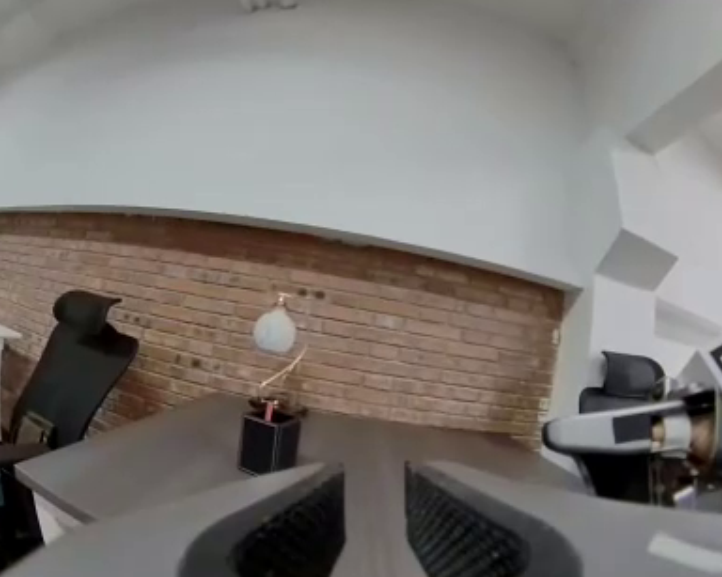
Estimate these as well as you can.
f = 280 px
Operator: From the camera's point of view, is point <548, 168> or the holder at pixel <267, 440> farther away?
Robot: Point <548, 168>
Operator: What's the camera depth reading for point <252, 256>? Give it in centimeters. Round it.
Robot: 112 cm
Operator: distance from the holder at pixel <267, 440> to point <548, 168>? Give it in centimeters. Round it.
Robot: 147 cm
Operator: Which one is more distant from the lens: point <309, 487> or point <467, 297>?
Robot: Point <467, 297>
Operator: What depth does the camera see point <337, 155> at? Give it in centimeters. Round it.
Robot: 107 cm
Operator: i need the depth for point <536, 205>
Give it in centimeters. Round it.
Robot: 107 cm
Operator: Could you estimate how far point <322, 292> is from the camera? Give it in centimeters. Round it.
Robot: 110 cm
Operator: How much distance lies between point <322, 292> and point <309, 487>, point to point? Give it in centimeters. Round it.
Robot: 102 cm
